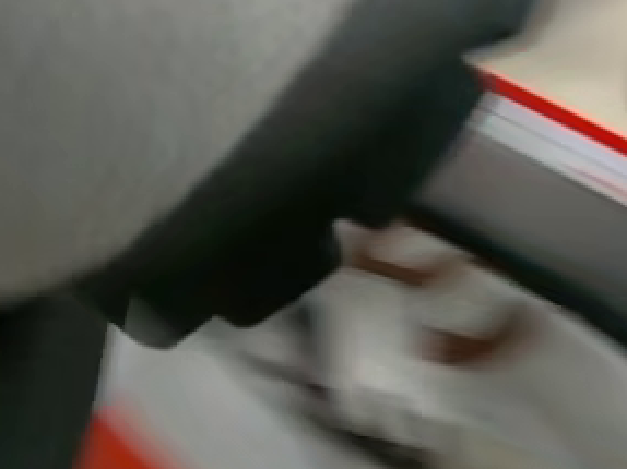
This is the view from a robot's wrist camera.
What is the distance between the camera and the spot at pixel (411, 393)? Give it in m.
About 0.245 m.
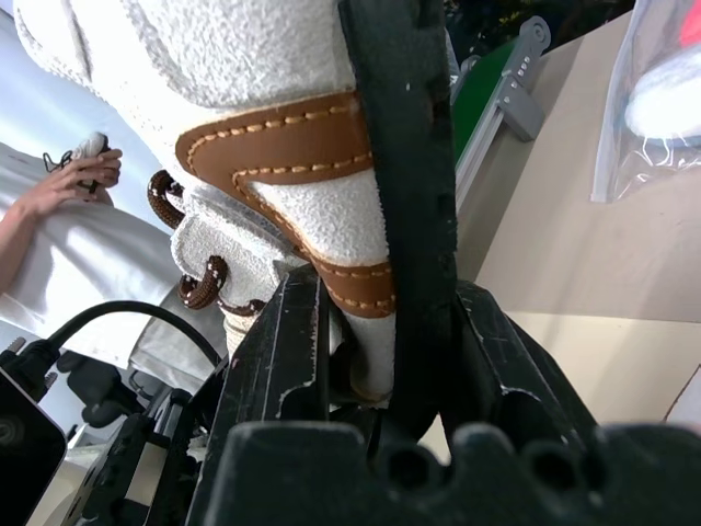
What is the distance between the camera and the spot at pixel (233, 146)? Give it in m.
About 0.061 m.
